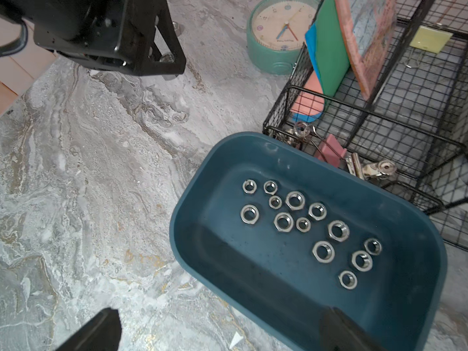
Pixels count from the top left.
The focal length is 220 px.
The TCP must translate sideways to align with the dark teal storage box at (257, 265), by 0.04 m to the right.
The approach-axis offset between the TCP and the dark teal storage box is 0.15 m.
The left-right offset of the silver nut at (323, 244) with respect to the end effector is 0.12 m to the right.
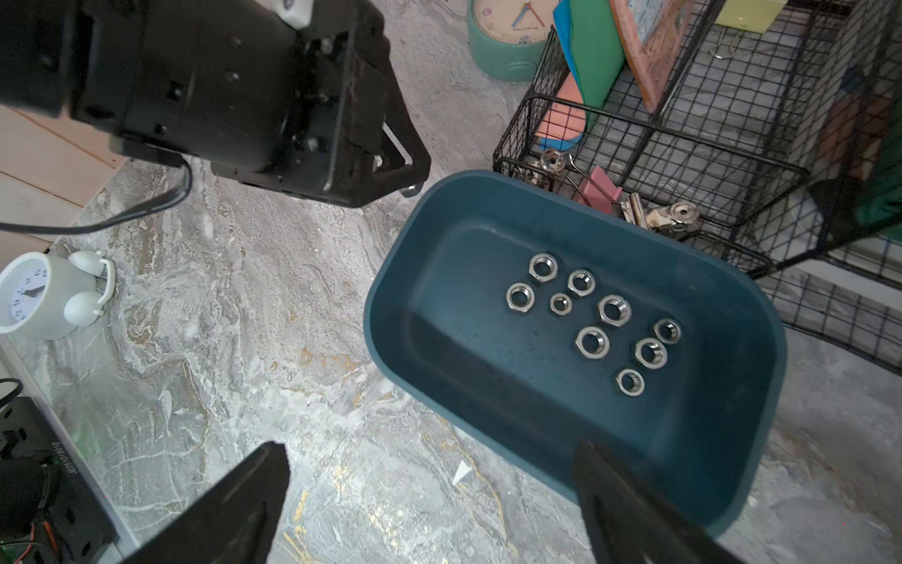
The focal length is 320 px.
The TCP must translate sideways to align with the silver nut at (649, 343), by 0.17 m to the right.
The approach-axis offset between the TCP and the dark teal storage box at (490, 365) is 0.15 m.
The left-right offset of the round green clock with respect to the end effector is 0.08 m to the right.
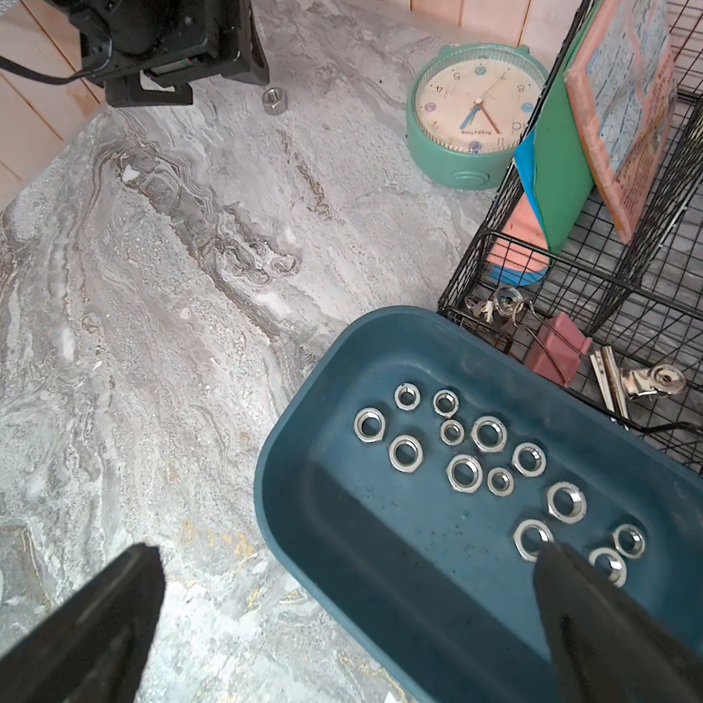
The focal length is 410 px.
The TCP must translate sideways to align with the round green clock, by 0.11 m to the right.
The approach-axis offset between the TCP and the silver nut at (275, 104) is 0.42 m.
The left-right offset of the silver nut at (275, 104) with respect to the end effector is 0.09 m to the left.
